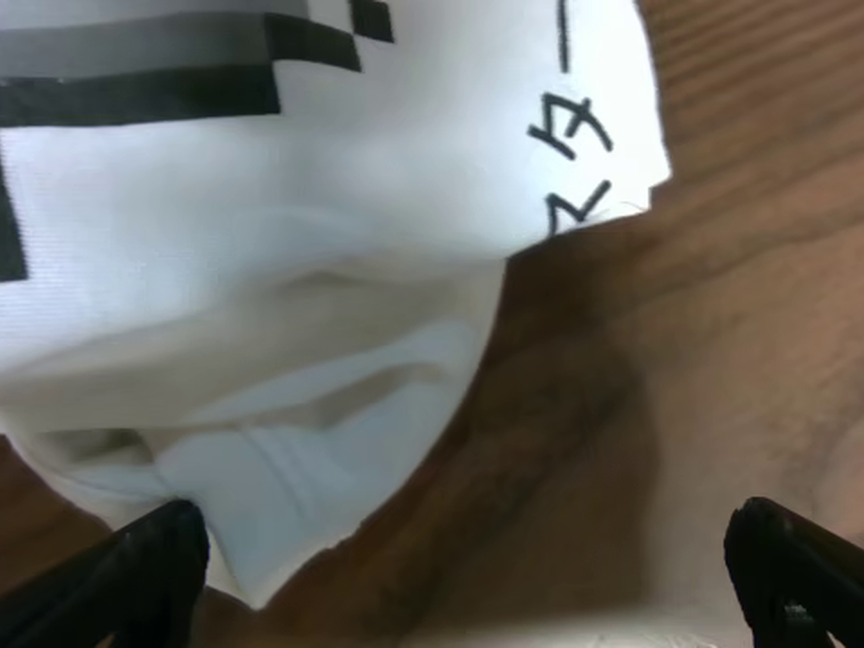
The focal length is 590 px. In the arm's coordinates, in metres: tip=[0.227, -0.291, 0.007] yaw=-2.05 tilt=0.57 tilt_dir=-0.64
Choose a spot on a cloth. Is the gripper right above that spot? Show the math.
Cloth: at (224, 188)
Where the gripper would land: (456, 509)
Offset right in the image ≈ -0.034 m
Offset up in the image ≈ 0.048 m
Image right, in the arm's axes = (cos(yaw), sin(yaw)) = (cos(-2.05), sin(-2.05)) = (-0.461, -0.887)
Image up, in the arm's axes = (-sin(yaw), cos(yaw)) = (0.887, -0.461)
Move = offset right · image right + offset up · image up = -0.034 · (-0.461, -0.887) + 0.048 · (0.887, -0.461) = (0.058, 0.008) m
Target = tip + move = (0.227, -0.291) + (0.058, 0.008) = (0.285, -0.283) m
Length of the move = √(0.058² + 0.008²) = 0.059 m
Lined up (within 0.02 m)? 0.059 ≥ 0.02, so no
